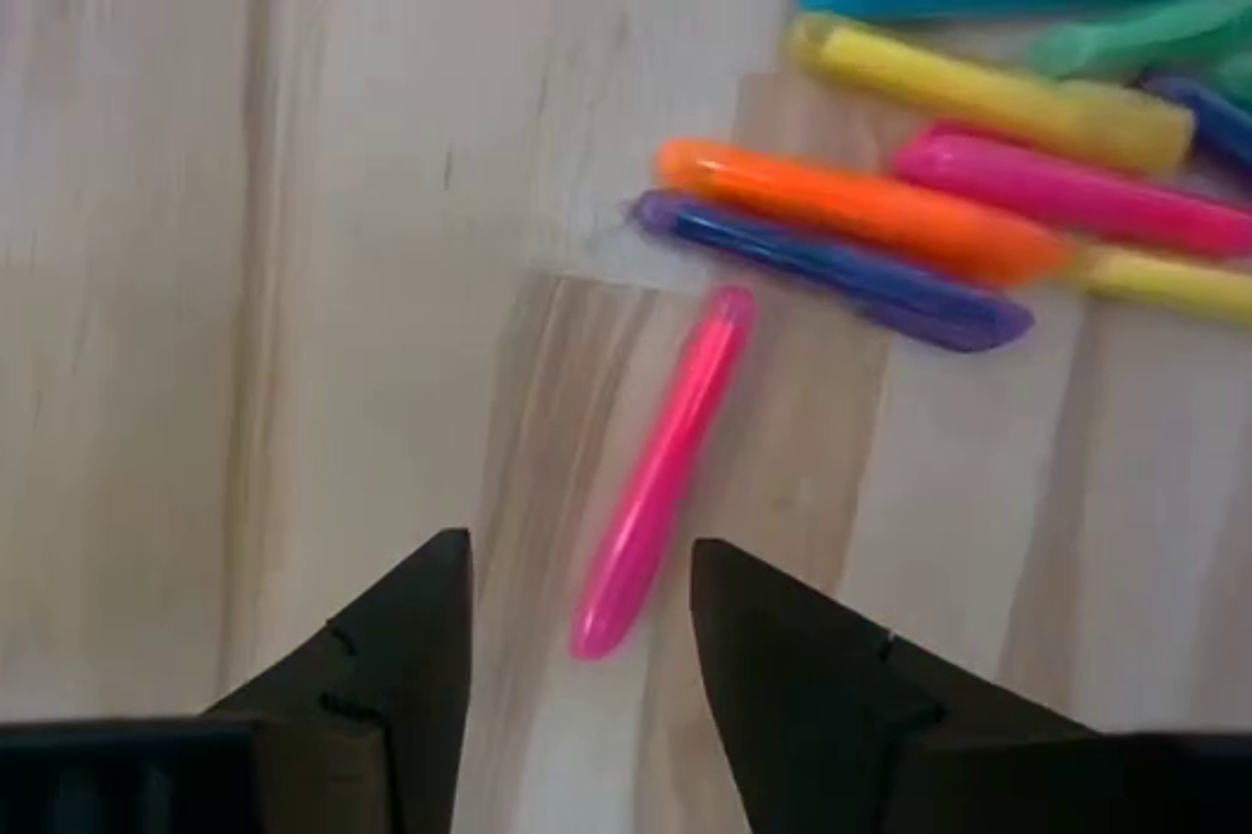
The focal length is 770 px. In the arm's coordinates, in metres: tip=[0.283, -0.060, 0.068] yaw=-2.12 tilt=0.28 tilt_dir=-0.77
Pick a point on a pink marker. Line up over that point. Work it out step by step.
Pink marker: at (628, 557)
Where the gripper would land: (549, 497)
Error right in the picture: about 0.017 m
Error up in the picture: about -0.013 m
Picture right, in the arm's axes = (cos(yaw), sin(yaw)) = (cos(-2.12), sin(-2.12)) = (-0.522, -0.853)
Picture up, in the arm's axes = (-sin(yaw), cos(yaw)) = (0.853, -0.522)
Move = error right * picture right + error up * picture up = 0.017 * (-0.522, -0.853) + (-0.013) * (0.853, -0.522) = (-0.020, -0.008) m
Goal = tip + move = (0.283, -0.060) + (-0.020, -0.008) = (0.263, -0.068) m
Distance to move = sqrt((-0.020)^2 + (-0.008)^2) = 0.022 m
Lined up already (within 0.02 m)? 0.022 >= 0.02, so no
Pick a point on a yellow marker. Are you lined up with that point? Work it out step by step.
Yellow marker: at (1103, 122)
Where the gripper would land: (549, 497)
Error right in the picture: about 0.115 m
Error up in the picture: about 0.080 m
Picture right, in the arm's axes = (cos(yaw), sin(yaw)) = (cos(-2.12), sin(-2.12)) = (-0.522, -0.853)
Picture up, in the arm's axes = (-sin(yaw), cos(yaw)) = (0.853, -0.522)
Move = error right * picture right + error up * picture up = 0.115 * (-0.522, -0.853) + 0.080 * (0.853, -0.522) = (0.008, -0.140) m
Goal = tip + move = (0.283, -0.060) + (0.008, -0.140) = (0.291, -0.200) m
Distance to move = sqrt(0.008^2 + (-0.140)^2) = 0.140 m
Lined up (within 0.02 m)? 0.140 >= 0.02, so no
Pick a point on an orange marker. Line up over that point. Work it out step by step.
Orange marker: at (977, 241)
Where the gripper would land: (549, 497)
Error right in the picture: about 0.089 m
Error up in the picture: about 0.056 m
Picture right, in the arm's axes = (cos(yaw), sin(yaw)) = (cos(-2.12), sin(-2.12)) = (-0.522, -0.853)
Picture up, in the arm's axes = (-sin(yaw), cos(yaw)) = (0.853, -0.522)
Move = error right * picture right + error up * picture up = 0.089 * (-0.522, -0.853) + 0.056 * (0.853, -0.522) = (0.001, -0.105) m
Goal = tip + move = (0.283, -0.060) + (0.001, -0.105) = (0.284, -0.165) m
Distance to move = sqrt(0.001^2 + (-0.105)^2) = 0.105 m
Lined up already (within 0.02 m)? 0.105 >= 0.02, so no
